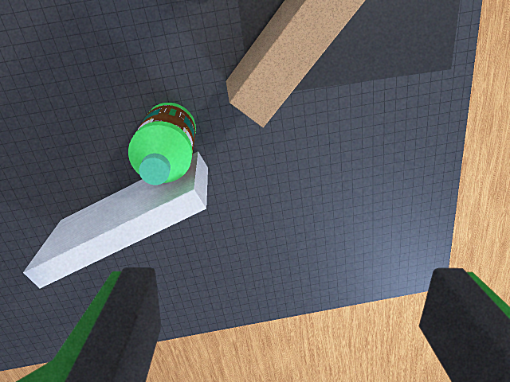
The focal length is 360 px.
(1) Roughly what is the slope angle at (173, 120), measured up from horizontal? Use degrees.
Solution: 90
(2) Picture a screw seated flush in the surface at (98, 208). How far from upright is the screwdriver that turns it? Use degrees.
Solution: 90
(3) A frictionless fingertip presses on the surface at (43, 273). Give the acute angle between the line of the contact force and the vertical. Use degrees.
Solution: 0
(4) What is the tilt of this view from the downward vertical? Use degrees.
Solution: 27
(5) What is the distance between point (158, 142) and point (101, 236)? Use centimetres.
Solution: 14
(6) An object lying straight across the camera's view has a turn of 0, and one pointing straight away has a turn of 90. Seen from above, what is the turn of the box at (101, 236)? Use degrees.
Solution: 26
